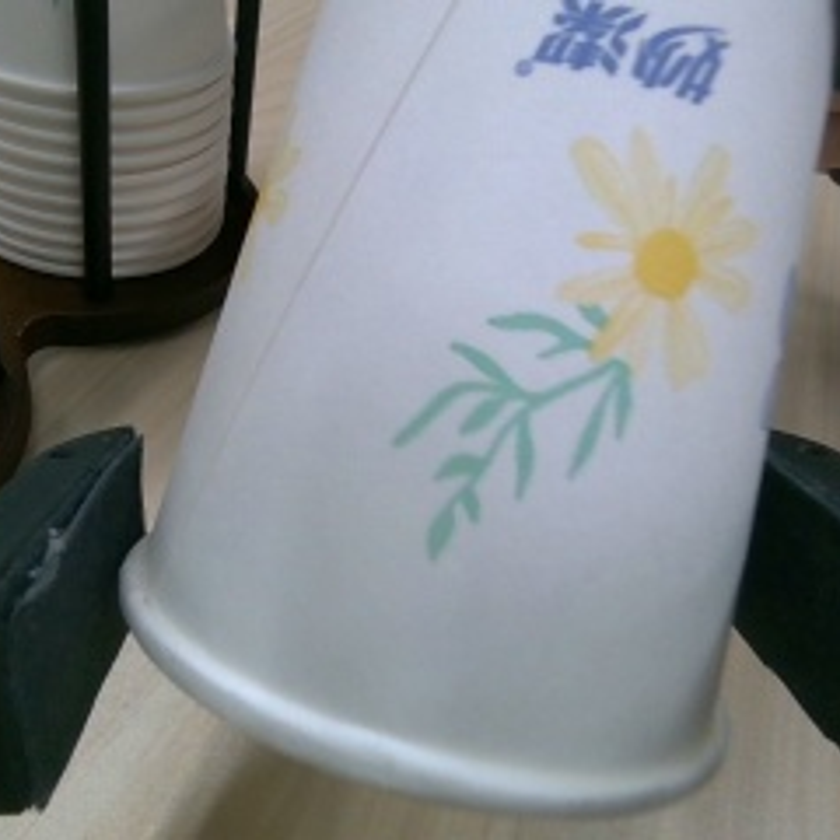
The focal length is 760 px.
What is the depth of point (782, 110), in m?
0.07
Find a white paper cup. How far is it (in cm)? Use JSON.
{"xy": [432, 568], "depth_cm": 6.5}
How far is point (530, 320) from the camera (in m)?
0.06
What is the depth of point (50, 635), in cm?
6.7
